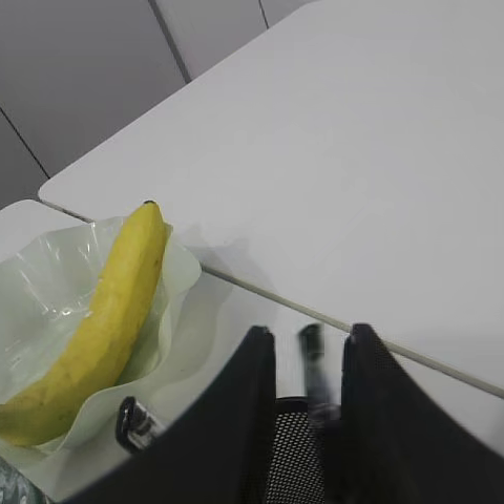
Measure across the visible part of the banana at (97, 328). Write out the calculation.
Real span: about 16.2 cm
Endpoints: (3, 439), (164, 250)
Span in pixels = sqrt((164 - 3)^2 + (439 - 250)^2) = 248 px
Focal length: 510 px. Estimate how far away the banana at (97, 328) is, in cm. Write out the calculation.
Depth = focal length * real span / span in pixels = 510 * 16.2 / 248 = 33.3 cm
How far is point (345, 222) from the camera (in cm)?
44.8
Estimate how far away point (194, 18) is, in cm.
123.4
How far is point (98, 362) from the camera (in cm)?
35.0
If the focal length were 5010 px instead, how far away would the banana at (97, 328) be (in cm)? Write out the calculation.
Depth = focal length * real span / span in pixels = 5010 * 16.2 / 248 = 327.3 cm
